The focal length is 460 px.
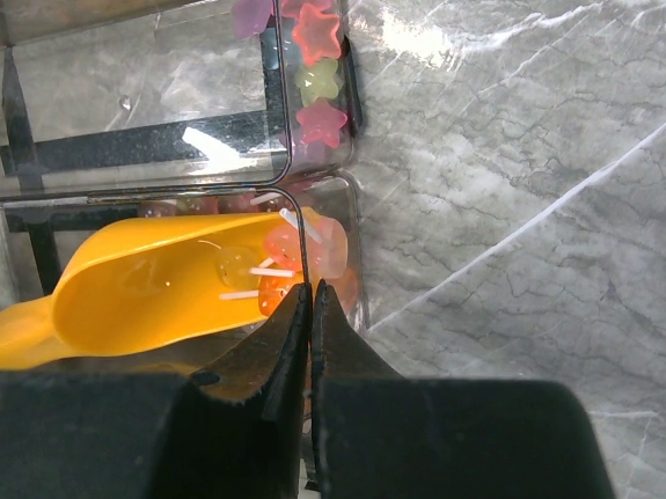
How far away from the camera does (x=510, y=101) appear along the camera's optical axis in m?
0.16

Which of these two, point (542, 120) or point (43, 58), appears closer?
point (542, 120)

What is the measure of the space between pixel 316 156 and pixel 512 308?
0.10 m

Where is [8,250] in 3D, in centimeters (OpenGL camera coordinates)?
(-19.8, -0.1, -27.4)

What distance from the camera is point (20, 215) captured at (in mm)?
263

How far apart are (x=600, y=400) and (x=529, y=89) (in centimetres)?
12.0

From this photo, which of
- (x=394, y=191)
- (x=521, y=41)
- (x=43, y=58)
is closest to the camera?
(x=521, y=41)

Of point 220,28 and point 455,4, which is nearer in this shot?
point 455,4

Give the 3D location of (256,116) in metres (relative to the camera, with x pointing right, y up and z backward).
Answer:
(-0.033, 0.058, -0.195)

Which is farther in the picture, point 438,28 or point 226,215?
point 226,215

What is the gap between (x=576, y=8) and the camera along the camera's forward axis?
0.15m

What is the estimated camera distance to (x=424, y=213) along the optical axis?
18.1cm

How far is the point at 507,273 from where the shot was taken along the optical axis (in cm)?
17.6

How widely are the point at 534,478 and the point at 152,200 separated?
0.695 feet

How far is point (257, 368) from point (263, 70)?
146 millimetres

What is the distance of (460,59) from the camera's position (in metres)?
0.16

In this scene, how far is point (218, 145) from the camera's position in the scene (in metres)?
0.20

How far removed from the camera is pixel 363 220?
191 mm

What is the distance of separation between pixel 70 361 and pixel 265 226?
0.10 metres

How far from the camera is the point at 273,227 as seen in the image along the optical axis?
189 mm

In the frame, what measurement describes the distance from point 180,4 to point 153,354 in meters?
0.16

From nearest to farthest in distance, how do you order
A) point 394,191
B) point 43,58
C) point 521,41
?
point 521,41 → point 394,191 → point 43,58

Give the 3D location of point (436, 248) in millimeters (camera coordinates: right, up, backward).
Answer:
(41, 1, -183)
